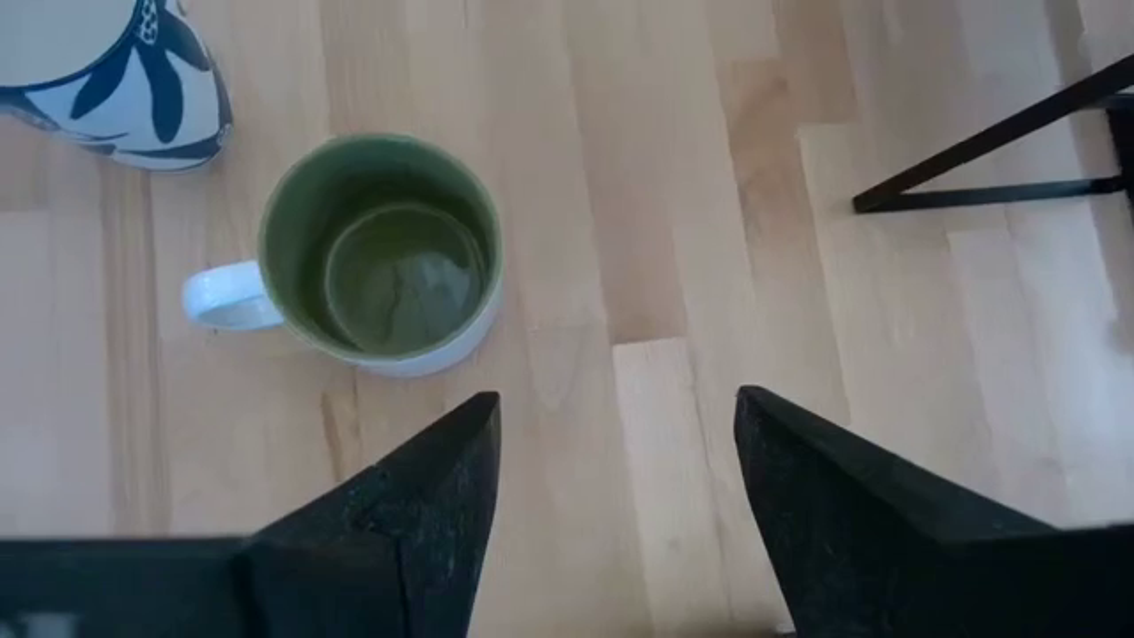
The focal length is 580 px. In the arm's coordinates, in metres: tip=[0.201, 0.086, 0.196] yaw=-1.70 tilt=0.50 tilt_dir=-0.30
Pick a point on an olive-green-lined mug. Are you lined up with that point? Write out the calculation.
Olive-green-lined mug: pixel (383, 254)
Going straight down, the gripper lands at: (546, 405)
Gap right in the picture ~ -0.089 m
Gap up in the picture ~ 0.080 m
Picture right, in the arm's axes = (cos(yaw), sin(yaw)) = (cos(-1.70), sin(-1.70)) = (-0.129, -0.992)
Picture up, in the arm's axes = (-sin(yaw), cos(yaw)) = (0.992, -0.129)
Move = gap right * picture right + gap up * picture up = -0.089 * (-0.129, -0.992) + 0.080 * (0.992, -0.129) = (0.091, 0.078) m
New position = tip + move = (0.201, 0.086) + (0.091, 0.078) = (0.292, 0.164) m
Distance to move = sqrt(0.091**2 + 0.078**2) = 0.120 m
Lined up (within 0.02 m)? 0.120 >= 0.02, so no
